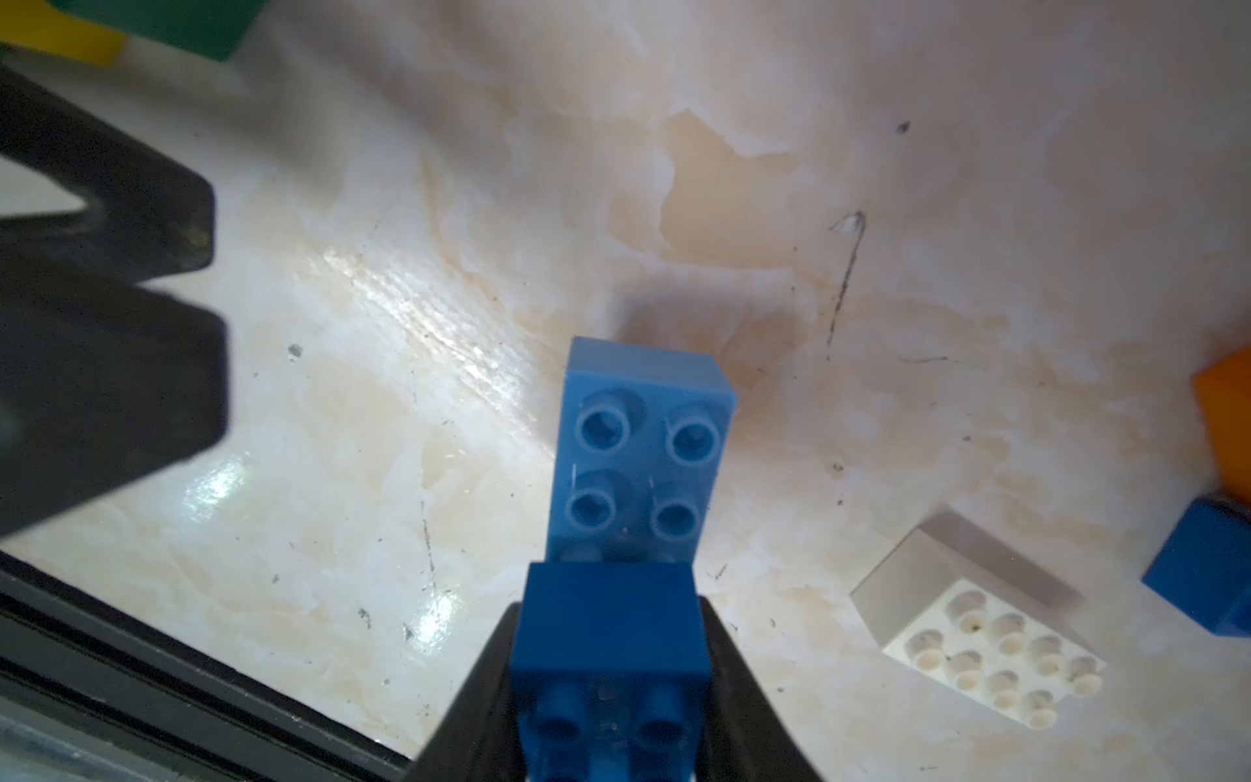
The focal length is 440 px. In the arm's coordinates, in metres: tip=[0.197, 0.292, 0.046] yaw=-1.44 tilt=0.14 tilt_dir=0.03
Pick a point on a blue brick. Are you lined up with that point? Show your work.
Blue brick: pixel (649, 403)
Spot straight below the gripper: (615, 630)
Error right in the image ~ 0.007 m
Error up in the image ~ 0.050 m
Image right, in the arm's axes = (cos(yaw), sin(yaw)) = (cos(-1.44), sin(-1.44)) = (0.130, -0.991)
Image up, in the arm's axes = (-sin(yaw), cos(yaw)) = (0.991, 0.130)
Move = error right * image right + error up * image up = 0.007 * (0.130, -0.991) + 0.050 * (0.991, 0.130) = (0.050, 0.000) m
New position = tip + move = (0.197, 0.292) + (0.050, 0.000) = (0.247, 0.292) m
Distance to move = sqrt(0.050**2 + 0.000**2) = 0.050 m
Lined up (within 0.02 m)? 0.050 >= 0.02, so no
